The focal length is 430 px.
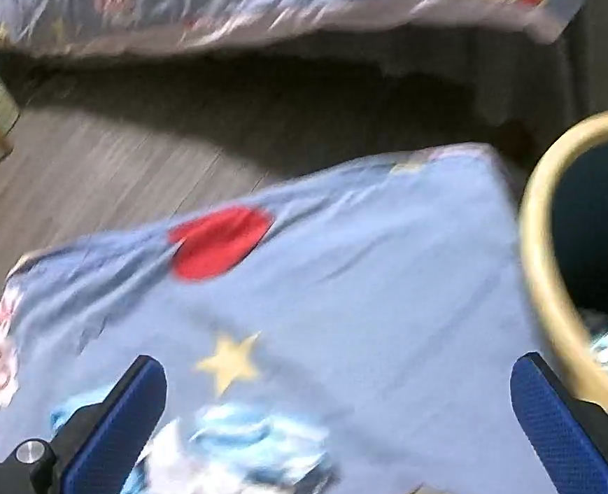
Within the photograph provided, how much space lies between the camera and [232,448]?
0.233 metres

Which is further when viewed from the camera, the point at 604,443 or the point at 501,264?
the point at 501,264

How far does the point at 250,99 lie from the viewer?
0.844 m

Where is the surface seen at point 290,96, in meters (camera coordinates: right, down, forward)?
(-0.029, -0.294, 0.807)

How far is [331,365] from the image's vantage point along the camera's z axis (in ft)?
0.885

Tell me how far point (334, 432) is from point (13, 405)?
0.311 metres

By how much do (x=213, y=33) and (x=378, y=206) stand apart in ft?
1.467

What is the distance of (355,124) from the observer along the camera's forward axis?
2.357ft

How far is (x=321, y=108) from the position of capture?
765 mm

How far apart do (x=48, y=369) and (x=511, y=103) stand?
573 mm

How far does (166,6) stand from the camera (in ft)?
2.059

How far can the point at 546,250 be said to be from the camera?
0.233 metres

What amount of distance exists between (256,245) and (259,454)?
161 mm

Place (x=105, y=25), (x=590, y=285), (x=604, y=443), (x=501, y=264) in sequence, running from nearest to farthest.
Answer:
(x=604, y=443)
(x=501, y=264)
(x=590, y=285)
(x=105, y=25)

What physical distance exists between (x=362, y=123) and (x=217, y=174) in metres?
0.270

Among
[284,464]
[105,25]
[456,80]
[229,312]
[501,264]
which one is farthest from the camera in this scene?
[105,25]

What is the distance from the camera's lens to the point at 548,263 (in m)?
0.228

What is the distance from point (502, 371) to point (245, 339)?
17.4 cm

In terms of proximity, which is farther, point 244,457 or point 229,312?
point 229,312

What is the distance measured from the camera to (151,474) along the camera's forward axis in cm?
20.9

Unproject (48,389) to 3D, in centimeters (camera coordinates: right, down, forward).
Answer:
(-23.3, 12.8, 32.5)

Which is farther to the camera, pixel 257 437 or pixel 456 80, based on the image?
pixel 456 80

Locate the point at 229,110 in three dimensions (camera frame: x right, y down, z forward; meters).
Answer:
(-0.155, -0.277, 0.843)
